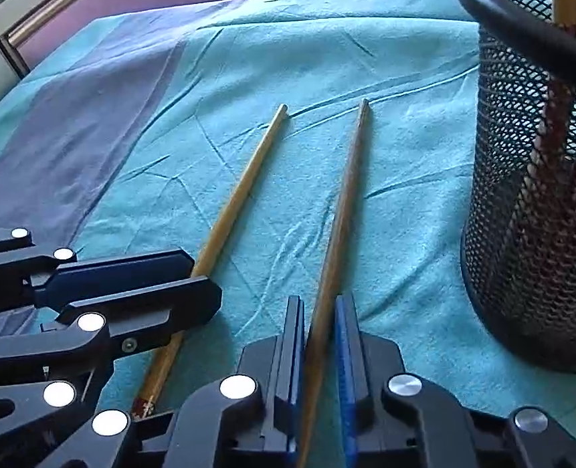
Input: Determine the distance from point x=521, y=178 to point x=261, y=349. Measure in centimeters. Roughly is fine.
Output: ~7 centimeters
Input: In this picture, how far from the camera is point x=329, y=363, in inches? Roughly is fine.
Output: The camera is 4 inches from point x=329, y=363.
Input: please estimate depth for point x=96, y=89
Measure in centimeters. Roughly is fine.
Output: Roughly 25 centimeters.
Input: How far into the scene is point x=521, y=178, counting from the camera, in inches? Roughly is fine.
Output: I'd estimate 3 inches.
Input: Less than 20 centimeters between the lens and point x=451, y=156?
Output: yes
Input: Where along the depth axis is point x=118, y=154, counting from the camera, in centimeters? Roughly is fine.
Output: 20 centimeters, roughly.
